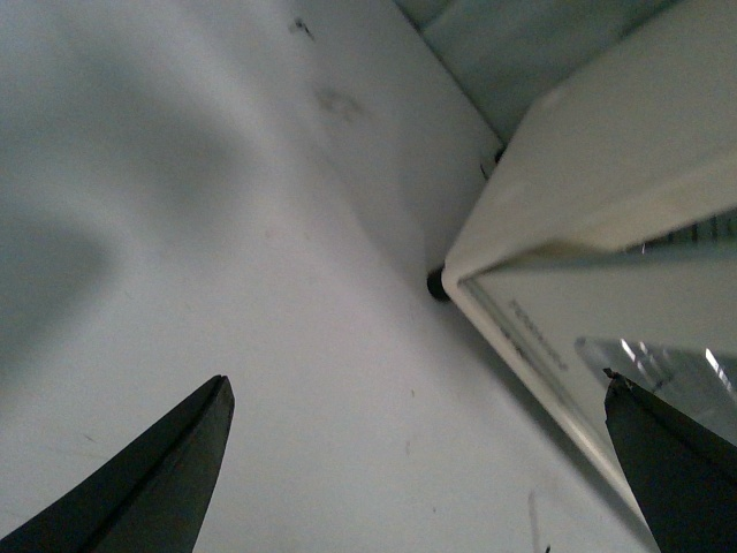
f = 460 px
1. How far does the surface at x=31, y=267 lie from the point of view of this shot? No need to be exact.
13 centimeters
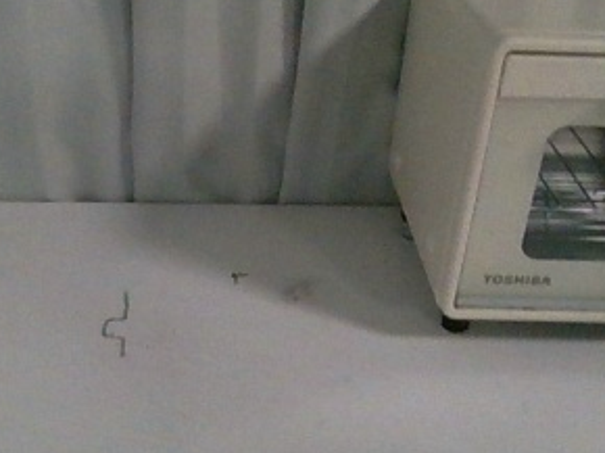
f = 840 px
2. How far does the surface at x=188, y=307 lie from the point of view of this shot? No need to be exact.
55 centimeters
